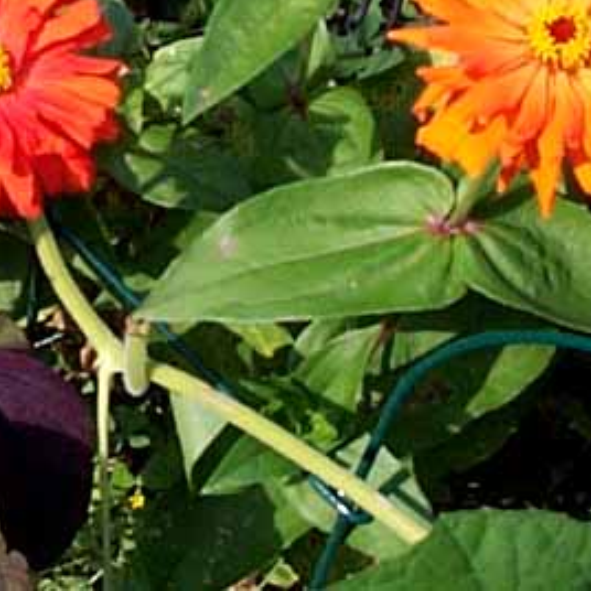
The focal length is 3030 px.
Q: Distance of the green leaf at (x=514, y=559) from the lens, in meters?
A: 0.848m.
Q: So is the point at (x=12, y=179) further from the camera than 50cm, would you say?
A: Yes.
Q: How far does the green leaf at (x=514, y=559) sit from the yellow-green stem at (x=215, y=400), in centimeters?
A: 11.8cm.
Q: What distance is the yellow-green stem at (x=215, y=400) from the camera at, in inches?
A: 36.3in.
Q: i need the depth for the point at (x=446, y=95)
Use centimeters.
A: 84.1cm.
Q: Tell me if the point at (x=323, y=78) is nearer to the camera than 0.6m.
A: No.
